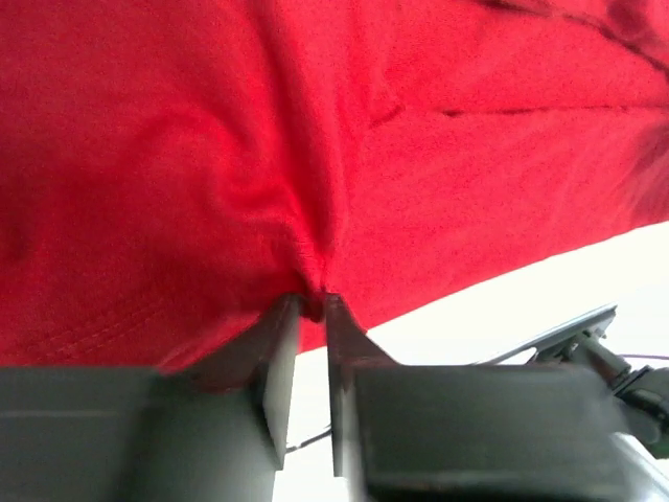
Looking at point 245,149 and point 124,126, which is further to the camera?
point 245,149

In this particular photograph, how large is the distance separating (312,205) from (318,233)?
0.038 feet

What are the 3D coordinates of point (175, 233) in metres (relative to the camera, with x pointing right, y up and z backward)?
(-0.046, 0.007, -0.126)

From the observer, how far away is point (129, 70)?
0.10m

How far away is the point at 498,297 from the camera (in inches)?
12.87

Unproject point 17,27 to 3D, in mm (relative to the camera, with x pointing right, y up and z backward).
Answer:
(-67, 49, -88)

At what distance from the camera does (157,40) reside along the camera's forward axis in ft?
0.33

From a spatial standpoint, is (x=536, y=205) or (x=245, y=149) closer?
(x=245, y=149)

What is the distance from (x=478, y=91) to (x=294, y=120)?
0.313ft

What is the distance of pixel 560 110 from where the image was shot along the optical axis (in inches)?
8.50

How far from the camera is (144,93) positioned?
0.345 ft

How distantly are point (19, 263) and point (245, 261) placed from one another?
0.06m

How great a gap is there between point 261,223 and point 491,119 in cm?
11.9

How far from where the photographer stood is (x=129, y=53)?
0.10m

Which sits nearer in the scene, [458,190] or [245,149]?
[245,149]

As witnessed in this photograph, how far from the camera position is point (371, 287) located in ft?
0.68

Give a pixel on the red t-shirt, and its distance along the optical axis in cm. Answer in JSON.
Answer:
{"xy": [315, 126], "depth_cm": 12.8}

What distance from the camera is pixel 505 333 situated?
382 millimetres
